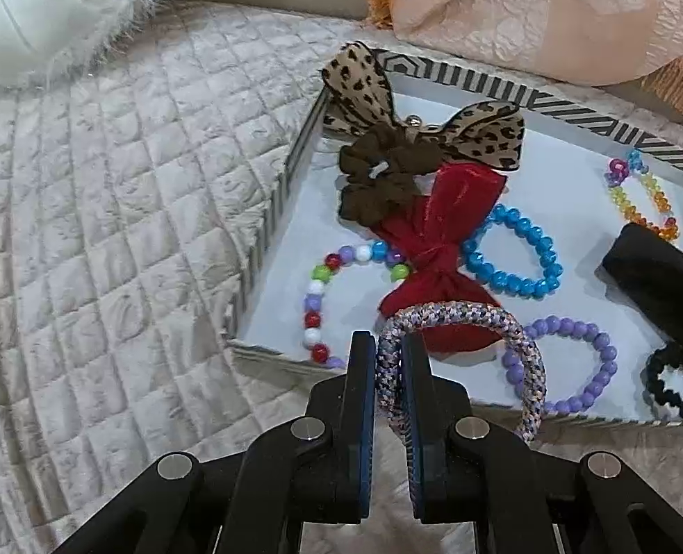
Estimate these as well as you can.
Which is closer to the camera if you compare the point at (175, 214) and the point at (532, 471)? Answer in a sentence. The nearer one is the point at (532, 471).
Is the point at (539, 127) at less than 0.12 meters from the camera? True or false? False
More than 0.23 meters between the camera and the point at (241, 138)? True or false? True
camera to the point at (262, 183) distance pls
Answer in m. Tell me briefly. Looks like 0.270 meters.
The point at (151, 112) is how far from the camera, in m? Tell me briefly. Roughly 0.296 meters from the viewpoint.
Is the point at (641, 211) at less than 0.1 meters from the camera? True or false? False
